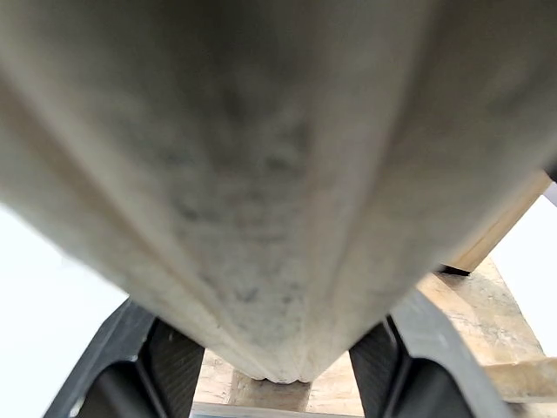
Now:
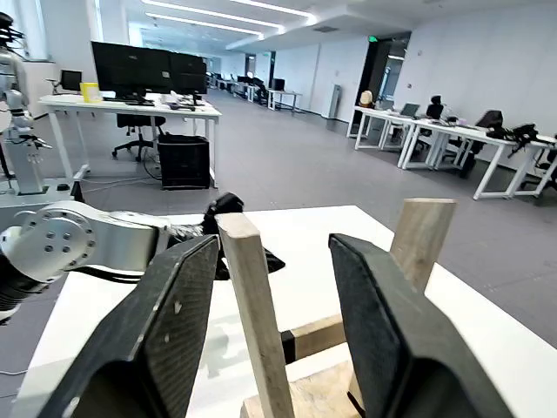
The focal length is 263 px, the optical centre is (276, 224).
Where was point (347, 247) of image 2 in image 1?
on the gripper
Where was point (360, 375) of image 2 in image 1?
on the gripper
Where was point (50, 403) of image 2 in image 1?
on the gripper
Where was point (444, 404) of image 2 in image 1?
on the gripper
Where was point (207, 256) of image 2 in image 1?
on the gripper
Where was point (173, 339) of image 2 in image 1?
on the gripper
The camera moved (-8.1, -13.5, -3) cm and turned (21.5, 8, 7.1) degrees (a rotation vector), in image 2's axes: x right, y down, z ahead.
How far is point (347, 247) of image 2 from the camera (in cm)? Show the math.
Same point in image 1: it moves with the camera, so can't triangulate
Depth by eye ≈ 8.1 cm
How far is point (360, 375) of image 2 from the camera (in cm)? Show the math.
Same point in image 1: it moves with the camera, so can't triangulate
Depth by eye ≈ 7.4 cm
